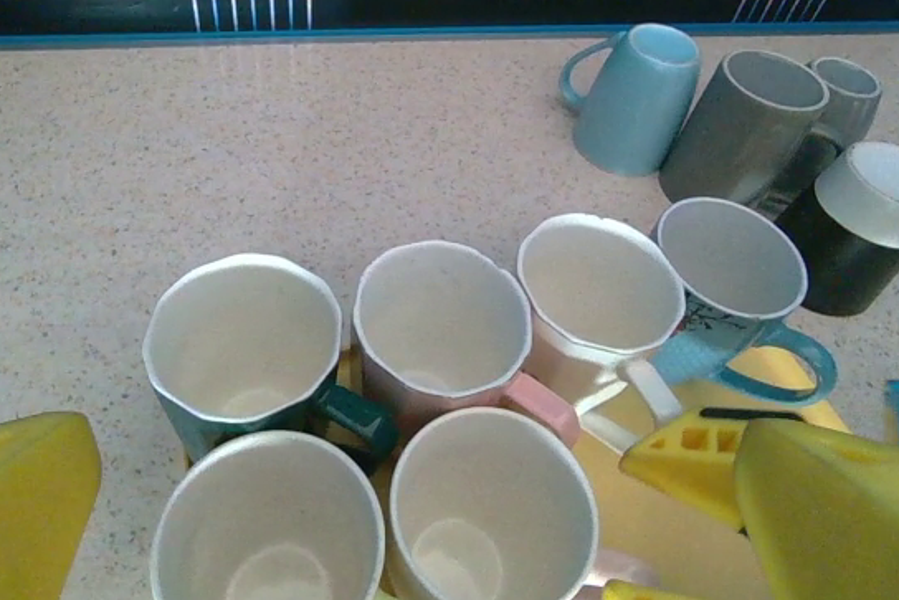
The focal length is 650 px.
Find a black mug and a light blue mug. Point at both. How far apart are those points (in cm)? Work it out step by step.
Black mug: at (861, 220), depth ≈ 41.1 cm
Light blue mug: at (633, 108), depth ≈ 49.9 cm
Gap across the image ≈ 14.6 cm
Depth gap = 49.9 − 41.1 = 8.8 cm
Straight-line distance = √(gap across the image² + depth gap²) = √(14.6² + 8.8²) = 17.0 cm
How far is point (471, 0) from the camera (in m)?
0.68
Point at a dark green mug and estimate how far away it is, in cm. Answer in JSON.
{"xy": [245, 333], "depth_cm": 31.7}
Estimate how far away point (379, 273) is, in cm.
30.6
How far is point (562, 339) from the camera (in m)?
0.29
